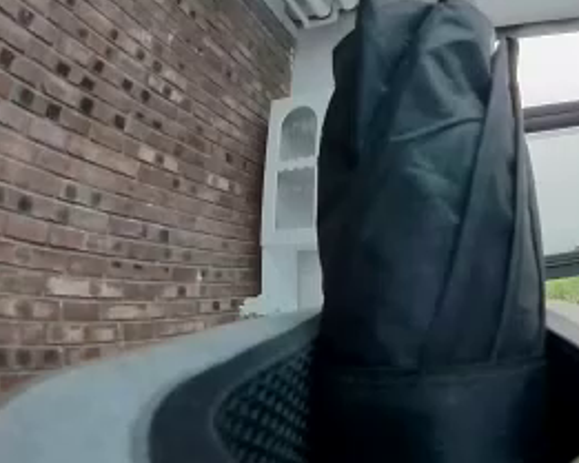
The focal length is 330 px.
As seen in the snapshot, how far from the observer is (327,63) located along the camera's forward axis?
1798 mm

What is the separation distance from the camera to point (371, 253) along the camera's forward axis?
0.083 meters

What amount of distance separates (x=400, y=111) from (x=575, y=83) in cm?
212.4

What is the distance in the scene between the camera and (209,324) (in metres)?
1.324

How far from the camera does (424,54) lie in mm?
78

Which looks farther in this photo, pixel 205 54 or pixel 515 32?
pixel 515 32

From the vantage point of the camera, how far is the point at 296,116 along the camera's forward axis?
141.8 centimetres

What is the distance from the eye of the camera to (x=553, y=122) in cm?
132.5

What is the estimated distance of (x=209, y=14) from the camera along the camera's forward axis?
4.195 feet

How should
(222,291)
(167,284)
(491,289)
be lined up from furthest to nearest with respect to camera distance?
(222,291), (167,284), (491,289)

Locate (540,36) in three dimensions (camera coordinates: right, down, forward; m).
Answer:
(1.467, -1.189, 1.406)

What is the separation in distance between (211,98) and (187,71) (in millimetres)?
155

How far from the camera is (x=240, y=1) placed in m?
1.440

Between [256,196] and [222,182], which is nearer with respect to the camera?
[222,182]

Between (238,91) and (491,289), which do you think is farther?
(238,91)

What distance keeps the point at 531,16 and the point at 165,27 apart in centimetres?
195.6

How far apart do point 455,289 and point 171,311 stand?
3.983 feet

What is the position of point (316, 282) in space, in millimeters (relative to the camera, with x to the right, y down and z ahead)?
(114, 231, 1581)

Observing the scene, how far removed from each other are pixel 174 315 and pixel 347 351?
119.7 cm

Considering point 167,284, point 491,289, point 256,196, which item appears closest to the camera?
point 491,289

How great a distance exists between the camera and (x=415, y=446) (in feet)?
0.260

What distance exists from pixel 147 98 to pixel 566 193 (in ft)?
6.341

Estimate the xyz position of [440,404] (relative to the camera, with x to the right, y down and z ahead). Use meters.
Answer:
(0.033, 0.045, 0.076)
